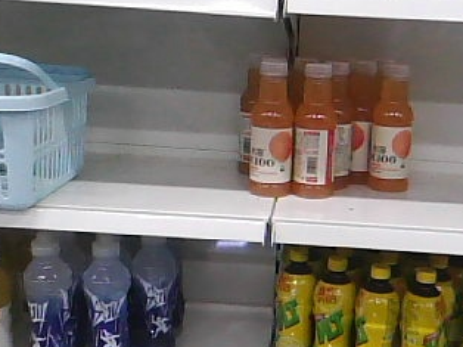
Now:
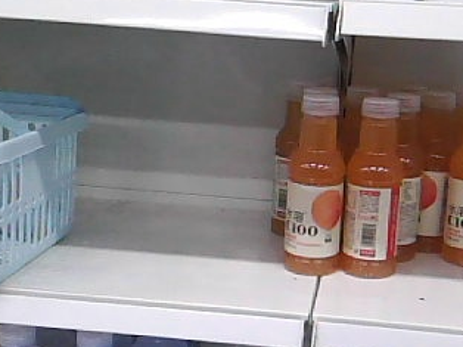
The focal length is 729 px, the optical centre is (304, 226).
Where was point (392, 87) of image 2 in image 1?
[329, 58]
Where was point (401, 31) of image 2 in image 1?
[328, 10]
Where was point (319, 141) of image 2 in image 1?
[273, 95]
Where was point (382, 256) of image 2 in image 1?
[322, 181]
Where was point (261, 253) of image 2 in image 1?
[231, 184]
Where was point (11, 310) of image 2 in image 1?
[48, 219]
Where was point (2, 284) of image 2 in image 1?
[40, 202]
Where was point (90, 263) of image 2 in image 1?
[102, 191]
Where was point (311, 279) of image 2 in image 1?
[270, 199]
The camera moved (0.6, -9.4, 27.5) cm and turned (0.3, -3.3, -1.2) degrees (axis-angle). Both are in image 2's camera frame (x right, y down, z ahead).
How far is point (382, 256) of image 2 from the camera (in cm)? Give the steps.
Same point in image 1: (322, 181)
Lens distortion: small
Without the rotation = (322, 181) rotated by (-0.3, 3.3, 1.2) degrees = (365, 186)
Shift in y = 186 - 256 = -70 px
Pixels from centre = 186 - 226 = -40 px
Depth = (focal length × move down - pixels from centre × move ahead) / shift = (729 × (-9.4) - (-40) × 27.5) / (-70) = (-6852.6 - (-1100)) / (-70) = -5752.6 / (-70) = 82.2 cm
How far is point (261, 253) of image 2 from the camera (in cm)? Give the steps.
Same point in image 1: (231, 184)
Lens distortion: small
Without the rotation = (231, 184) rotated by (-0.3, 3.3, 1.2) degrees = (274, 187)
Shift in y = 187 - 253 = -66 px
Pixels from centre = 187 - 226 = -39 px
Depth = (focal length × move down - pixels from centre × move ahead) / shift = (729 × (-9.4) - (-39) × 27.5) / (-66) = (-6852.6 - (-1072.5)) / (-66) = -5780.1 / (-66) = 87.6 cm
